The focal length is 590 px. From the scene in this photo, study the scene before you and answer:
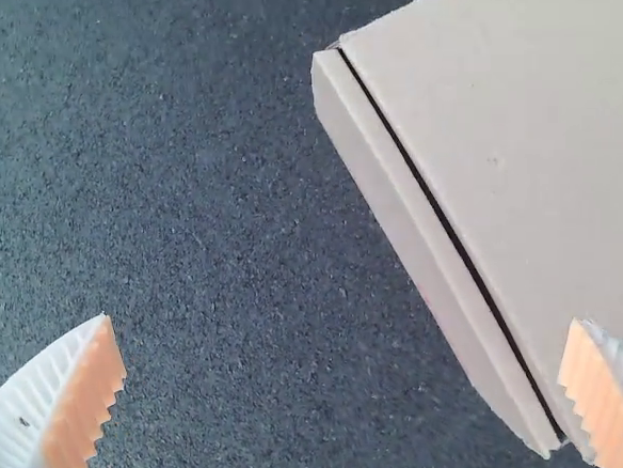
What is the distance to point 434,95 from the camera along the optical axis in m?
0.134

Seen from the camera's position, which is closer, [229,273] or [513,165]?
[513,165]

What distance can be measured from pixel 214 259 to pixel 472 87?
13.1 centimetres

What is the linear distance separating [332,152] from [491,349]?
0.378ft

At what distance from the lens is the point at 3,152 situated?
22.8cm

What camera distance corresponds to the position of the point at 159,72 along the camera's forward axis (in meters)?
0.227

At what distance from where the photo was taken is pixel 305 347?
0.757ft

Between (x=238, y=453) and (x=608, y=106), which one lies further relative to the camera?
(x=238, y=453)

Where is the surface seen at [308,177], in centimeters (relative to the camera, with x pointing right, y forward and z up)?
(-0.1, 22.8, 2.2)

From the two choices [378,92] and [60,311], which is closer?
[378,92]

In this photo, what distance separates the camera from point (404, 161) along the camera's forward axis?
0.137 meters

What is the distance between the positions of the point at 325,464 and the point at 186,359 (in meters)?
0.073

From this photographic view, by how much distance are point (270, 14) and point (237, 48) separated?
20 millimetres

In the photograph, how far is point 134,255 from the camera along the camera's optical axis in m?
0.230

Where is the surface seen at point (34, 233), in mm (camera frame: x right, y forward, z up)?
(-122, 230, 0)

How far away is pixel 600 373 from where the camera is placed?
0.335 feet

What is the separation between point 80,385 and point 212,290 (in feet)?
0.416

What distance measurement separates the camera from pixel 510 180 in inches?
5.27

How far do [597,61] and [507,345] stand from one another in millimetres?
78

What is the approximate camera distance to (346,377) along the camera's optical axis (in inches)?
9.10

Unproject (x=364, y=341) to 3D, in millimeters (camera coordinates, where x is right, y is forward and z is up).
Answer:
(21, 231, -43)
